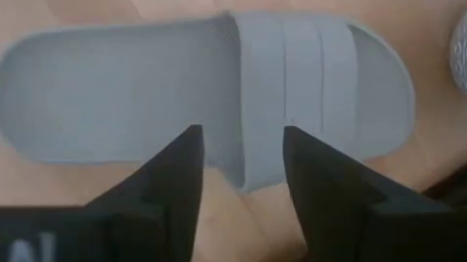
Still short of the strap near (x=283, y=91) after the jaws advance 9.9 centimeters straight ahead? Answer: no
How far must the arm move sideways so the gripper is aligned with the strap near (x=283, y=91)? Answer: right: 2.1 centimeters
